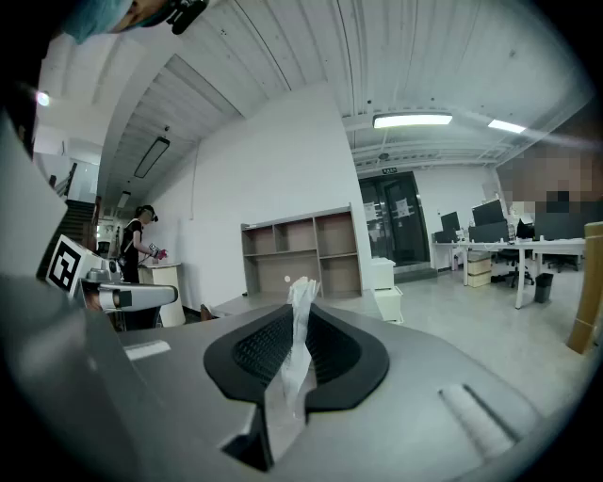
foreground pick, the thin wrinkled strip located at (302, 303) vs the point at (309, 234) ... The thin wrinkled strip located at (302, 303)
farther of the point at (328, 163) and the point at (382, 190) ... The point at (382, 190)
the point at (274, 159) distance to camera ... 120.8 cm
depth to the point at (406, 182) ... 310.0 cm
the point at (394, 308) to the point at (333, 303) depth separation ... 30.5 cm
